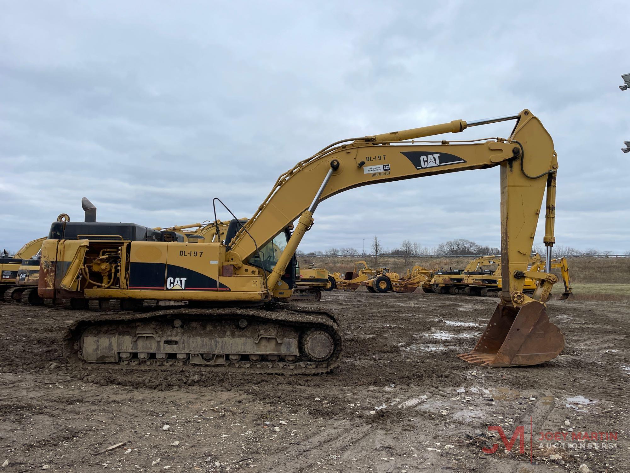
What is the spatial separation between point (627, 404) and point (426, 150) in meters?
4.72

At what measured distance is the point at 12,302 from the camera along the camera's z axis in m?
17.3

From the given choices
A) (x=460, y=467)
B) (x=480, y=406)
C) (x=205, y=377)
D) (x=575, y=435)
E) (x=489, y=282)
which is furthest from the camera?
(x=489, y=282)

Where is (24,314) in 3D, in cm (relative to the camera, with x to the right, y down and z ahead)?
(-959, 256, 1354)

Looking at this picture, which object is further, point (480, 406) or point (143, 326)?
point (143, 326)

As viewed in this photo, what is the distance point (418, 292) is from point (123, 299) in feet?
84.4

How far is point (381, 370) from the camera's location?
6957 millimetres

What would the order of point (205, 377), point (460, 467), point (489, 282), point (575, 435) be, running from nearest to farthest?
point (460, 467)
point (575, 435)
point (205, 377)
point (489, 282)

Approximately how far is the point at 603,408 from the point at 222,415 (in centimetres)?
477

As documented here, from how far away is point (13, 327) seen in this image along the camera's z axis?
1073 centimetres

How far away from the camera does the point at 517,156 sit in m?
7.29

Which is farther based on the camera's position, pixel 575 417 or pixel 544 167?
pixel 544 167

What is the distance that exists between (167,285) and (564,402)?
19.9 feet

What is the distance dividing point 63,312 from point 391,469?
1436 cm

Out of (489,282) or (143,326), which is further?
(489,282)

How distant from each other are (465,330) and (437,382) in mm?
5969

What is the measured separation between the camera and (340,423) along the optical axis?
468 centimetres

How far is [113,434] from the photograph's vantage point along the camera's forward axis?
4.29m

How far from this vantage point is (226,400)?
5387mm

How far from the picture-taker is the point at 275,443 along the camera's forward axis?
414 cm

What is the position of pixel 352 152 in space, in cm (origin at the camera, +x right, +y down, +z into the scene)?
(68, -151, 737)

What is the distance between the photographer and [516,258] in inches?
286

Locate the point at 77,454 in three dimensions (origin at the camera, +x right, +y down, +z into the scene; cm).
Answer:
(-223, 204, 386)
